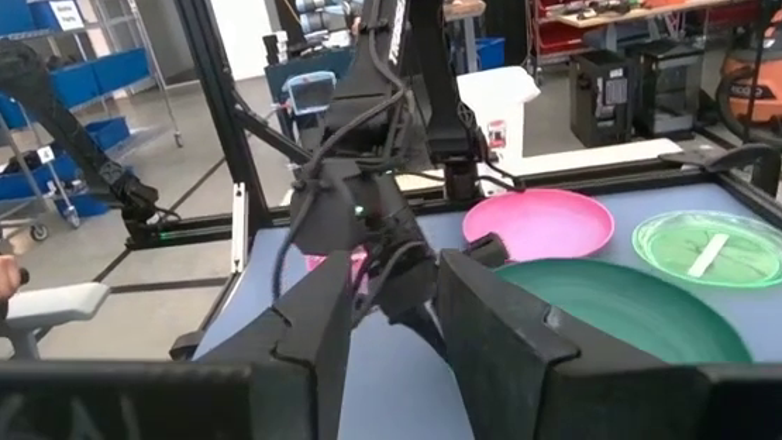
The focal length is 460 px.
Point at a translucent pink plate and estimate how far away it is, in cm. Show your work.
Position in the image: (551, 223)
Edges: (464, 229), (611, 219)
Span in the image = √((611 − 464)² + (229 − 219)²) = 147 px
True span ≈ 18.7 cm
Distance from the camera = focal length × true span / span in the image = 460 × 18.7 / 147 = 58.5 cm
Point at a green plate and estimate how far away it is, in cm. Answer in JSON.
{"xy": [636, 306], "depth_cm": 46.6}
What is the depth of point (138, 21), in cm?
378.7
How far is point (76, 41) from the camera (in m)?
3.599
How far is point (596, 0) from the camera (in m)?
2.813
